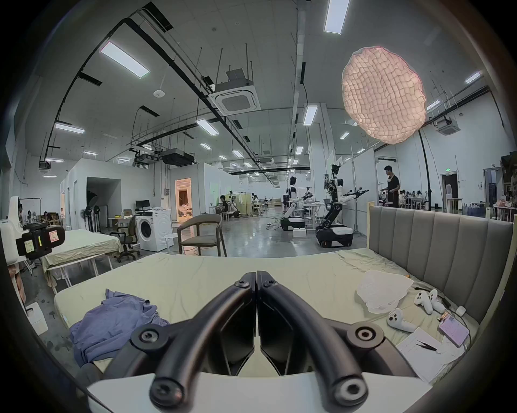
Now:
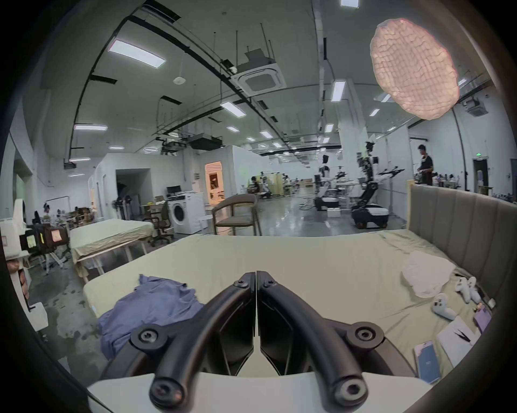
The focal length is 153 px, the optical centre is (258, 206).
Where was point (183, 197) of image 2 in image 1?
[151, 213]
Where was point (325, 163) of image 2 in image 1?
[292, 184]
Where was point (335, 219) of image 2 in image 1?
[300, 239]
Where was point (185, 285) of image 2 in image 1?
[148, 302]
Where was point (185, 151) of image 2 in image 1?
[157, 165]
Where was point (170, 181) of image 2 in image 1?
[139, 194]
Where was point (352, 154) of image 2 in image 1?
[319, 175]
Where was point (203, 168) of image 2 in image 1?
[174, 183]
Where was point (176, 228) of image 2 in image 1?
[142, 244]
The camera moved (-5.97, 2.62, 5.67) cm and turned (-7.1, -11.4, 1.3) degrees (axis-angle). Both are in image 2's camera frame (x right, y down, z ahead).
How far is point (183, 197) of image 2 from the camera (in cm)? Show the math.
Match in image 1: (151, 213)
Lens distortion: too large to triangulate
Depth by eye ≈ 286.5 cm
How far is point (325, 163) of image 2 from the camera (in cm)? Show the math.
Match in image 1: (292, 184)
Lens distortion: too large to triangulate
Depth by eye ≈ 392.8 cm
